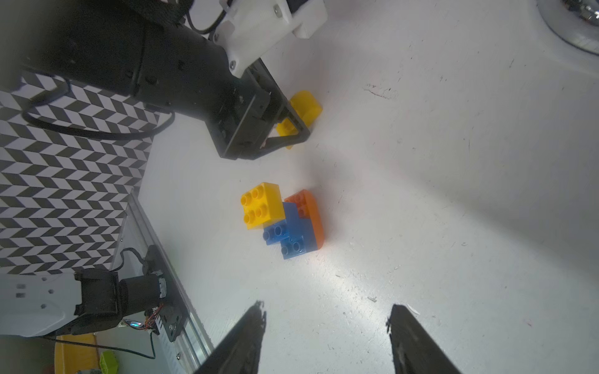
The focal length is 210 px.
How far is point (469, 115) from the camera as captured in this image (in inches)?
6.22

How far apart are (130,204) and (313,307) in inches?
22.97

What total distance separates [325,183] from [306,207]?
3.2 centimetres

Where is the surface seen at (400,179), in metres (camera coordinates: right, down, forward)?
(0.079, -0.011, 0.182)

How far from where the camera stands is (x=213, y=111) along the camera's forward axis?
17.2 centimetres

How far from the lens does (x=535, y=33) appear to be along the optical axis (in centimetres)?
14.0

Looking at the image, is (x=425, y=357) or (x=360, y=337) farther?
(x=360, y=337)

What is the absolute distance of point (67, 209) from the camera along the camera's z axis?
0.487 meters

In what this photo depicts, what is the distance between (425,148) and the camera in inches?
6.81

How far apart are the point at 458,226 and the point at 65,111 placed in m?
0.666

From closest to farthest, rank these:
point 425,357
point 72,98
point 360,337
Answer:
point 425,357 < point 360,337 < point 72,98

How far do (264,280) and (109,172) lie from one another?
51.0 cm

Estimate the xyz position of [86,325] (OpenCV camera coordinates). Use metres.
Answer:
(-0.335, 0.186, 0.314)

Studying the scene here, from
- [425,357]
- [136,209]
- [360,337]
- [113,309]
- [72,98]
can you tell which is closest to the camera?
[425,357]

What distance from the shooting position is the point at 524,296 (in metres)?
0.135

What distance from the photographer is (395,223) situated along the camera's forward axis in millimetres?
182

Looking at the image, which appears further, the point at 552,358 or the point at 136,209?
the point at 136,209

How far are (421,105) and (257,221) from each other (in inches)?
6.57

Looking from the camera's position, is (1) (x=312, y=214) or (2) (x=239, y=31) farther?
(1) (x=312, y=214)

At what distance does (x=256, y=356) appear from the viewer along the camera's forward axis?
8.6 cm

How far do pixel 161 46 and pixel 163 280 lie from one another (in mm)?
415

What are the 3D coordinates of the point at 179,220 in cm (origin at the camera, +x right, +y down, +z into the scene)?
(-25.0, 5.0, 40.1)

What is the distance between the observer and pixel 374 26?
206mm
